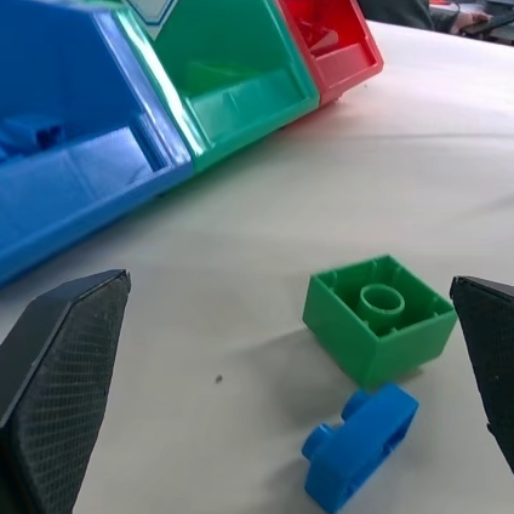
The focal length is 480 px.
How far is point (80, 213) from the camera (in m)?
0.15
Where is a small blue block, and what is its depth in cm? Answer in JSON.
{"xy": [361, 447], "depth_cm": 11.2}
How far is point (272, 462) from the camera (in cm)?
12.5
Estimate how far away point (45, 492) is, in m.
0.06
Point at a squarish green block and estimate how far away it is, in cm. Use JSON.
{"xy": [378, 318], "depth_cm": 14.7}
